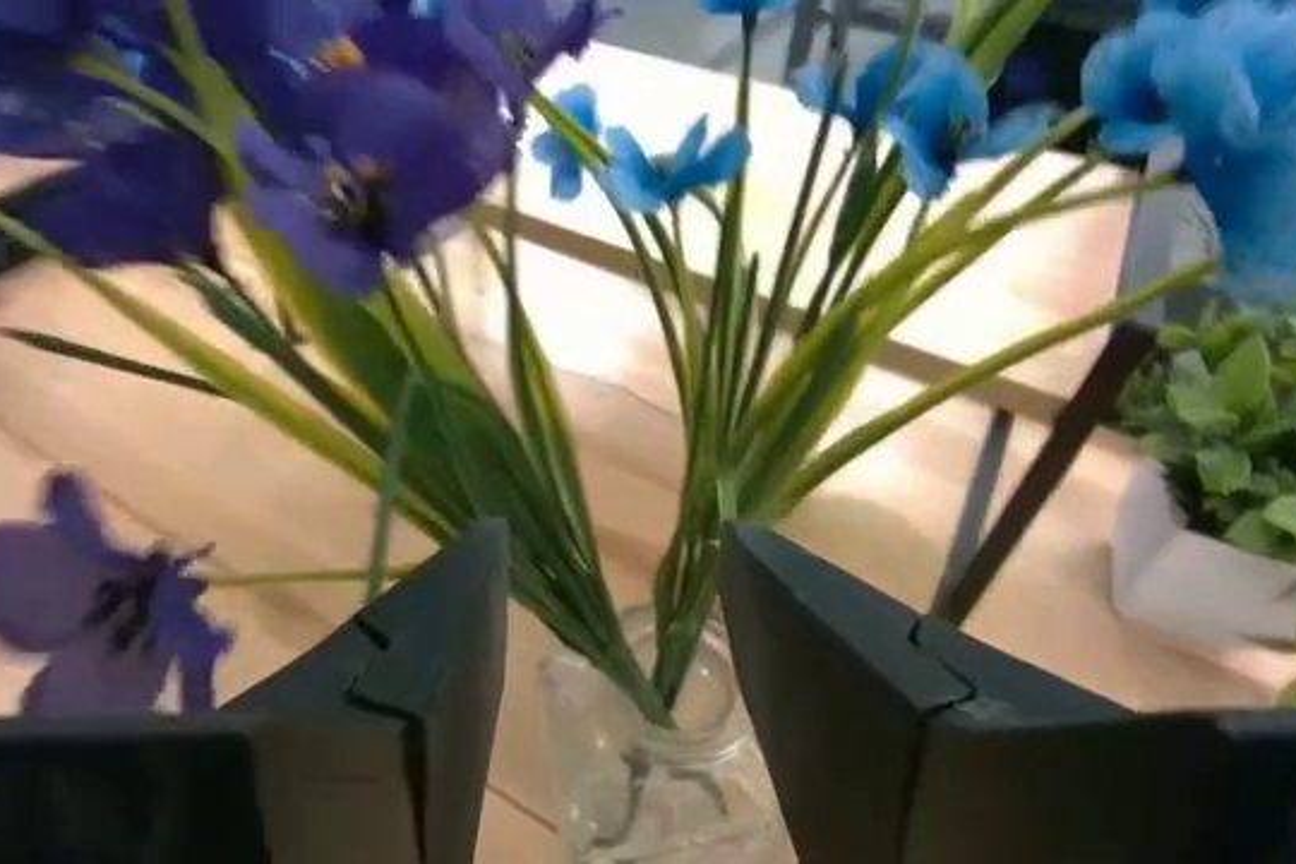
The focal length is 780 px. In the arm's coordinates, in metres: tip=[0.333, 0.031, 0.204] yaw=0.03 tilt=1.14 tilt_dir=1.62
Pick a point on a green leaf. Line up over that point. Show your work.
Green leaf: at (1220, 464)
Where the gripper would land: below the image
Error right in the image ≈ 0.223 m
Error up in the image ≈ 0.121 m
Image right, in the arm's axes = (cos(yaw), sin(yaw)) = (cos(0.03), sin(0.03)) = (1.000, 0.030)
Image up, in the arm's axes = (-sin(yaw), cos(yaw)) = (-0.030, 1.000)
Move = error right · image right + error up · image up = 0.223 · (1.000, 0.030) + 0.121 · (-0.030, 1.000) = (0.219, 0.128) m
Target = tip + move = (0.333, 0.031) + (0.219, 0.128) = (0.552, 0.159) m
Length of the move = √(0.219² + 0.128²) = 0.254 m
Lined up before the move (within 0.02 m)? 0.254 ≥ 0.02, so no
